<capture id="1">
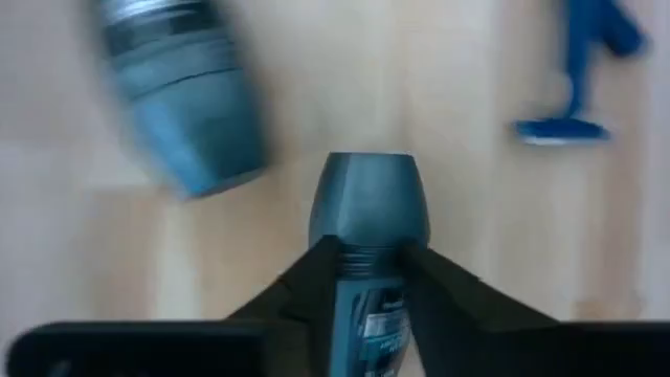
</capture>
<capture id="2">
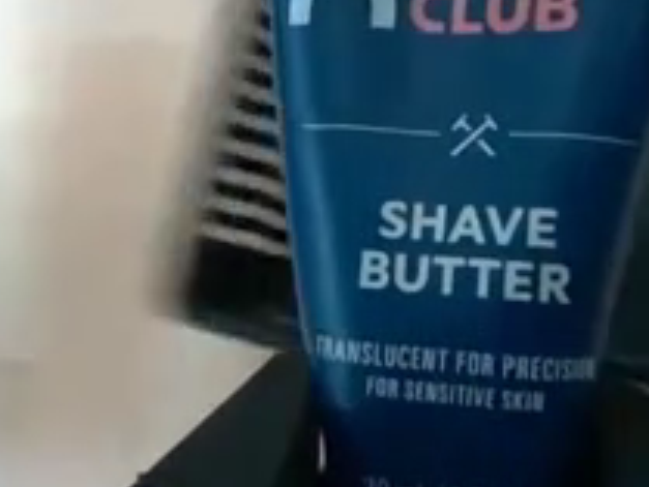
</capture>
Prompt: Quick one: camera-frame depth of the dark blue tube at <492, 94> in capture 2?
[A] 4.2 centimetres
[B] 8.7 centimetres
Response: [B] 8.7 centimetres

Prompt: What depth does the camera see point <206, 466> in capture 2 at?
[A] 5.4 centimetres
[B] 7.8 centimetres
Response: [B] 7.8 centimetres

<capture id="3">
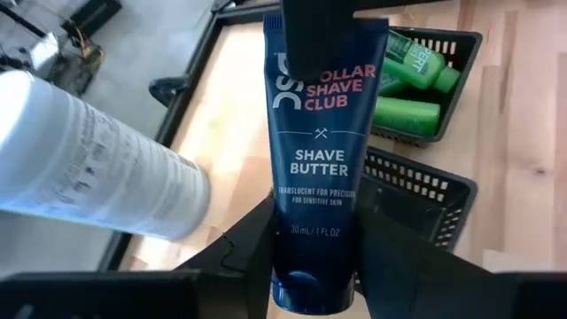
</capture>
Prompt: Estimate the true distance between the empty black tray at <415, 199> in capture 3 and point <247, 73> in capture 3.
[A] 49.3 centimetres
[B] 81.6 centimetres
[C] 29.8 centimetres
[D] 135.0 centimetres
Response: [C] 29.8 centimetres

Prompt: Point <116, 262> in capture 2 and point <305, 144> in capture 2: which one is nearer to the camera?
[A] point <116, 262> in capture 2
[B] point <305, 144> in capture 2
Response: [B] point <305, 144> in capture 2

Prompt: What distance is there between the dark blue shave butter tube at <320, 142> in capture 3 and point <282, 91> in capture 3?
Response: 2.0 centimetres

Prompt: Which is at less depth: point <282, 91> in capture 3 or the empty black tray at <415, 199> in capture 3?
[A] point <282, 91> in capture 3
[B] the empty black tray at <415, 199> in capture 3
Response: [A] point <282, 91> in capture 3

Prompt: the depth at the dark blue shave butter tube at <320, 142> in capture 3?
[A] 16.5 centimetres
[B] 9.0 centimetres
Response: [B] 9.0 centimetres

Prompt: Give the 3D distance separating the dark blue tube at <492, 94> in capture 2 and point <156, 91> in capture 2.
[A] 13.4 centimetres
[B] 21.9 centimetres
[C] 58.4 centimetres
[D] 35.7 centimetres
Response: [B] 21.9 centimetres

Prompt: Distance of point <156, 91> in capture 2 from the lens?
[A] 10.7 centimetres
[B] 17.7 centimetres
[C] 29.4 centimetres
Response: [C] 29.4 centimetres

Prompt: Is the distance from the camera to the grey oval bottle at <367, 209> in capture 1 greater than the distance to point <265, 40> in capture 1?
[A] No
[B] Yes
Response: [A] No

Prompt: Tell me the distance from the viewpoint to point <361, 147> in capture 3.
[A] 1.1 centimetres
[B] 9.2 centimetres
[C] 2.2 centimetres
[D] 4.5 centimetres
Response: [B] 9.2 centimetres

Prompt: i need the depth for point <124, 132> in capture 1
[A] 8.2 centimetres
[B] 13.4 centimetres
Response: [B] 13.4 centimetres

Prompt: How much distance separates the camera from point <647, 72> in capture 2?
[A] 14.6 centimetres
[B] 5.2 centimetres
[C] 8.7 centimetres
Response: [C] 8.7 centimetres

